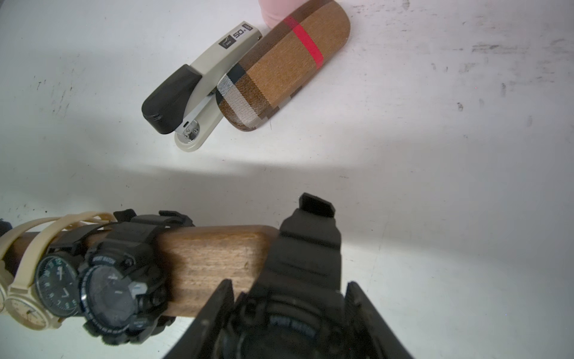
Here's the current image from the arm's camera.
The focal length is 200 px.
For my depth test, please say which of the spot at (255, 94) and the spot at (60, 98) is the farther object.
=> The spot at (60, 98) is more distant.
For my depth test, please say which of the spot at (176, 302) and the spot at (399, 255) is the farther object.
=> The spot at (399, 255) is more distant.
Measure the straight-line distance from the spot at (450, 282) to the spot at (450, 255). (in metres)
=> Looks like 0.020 metres.
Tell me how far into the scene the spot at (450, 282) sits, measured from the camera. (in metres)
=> Depth: 0.164 metres.
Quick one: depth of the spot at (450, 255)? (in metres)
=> Looks like 0.168 metres.
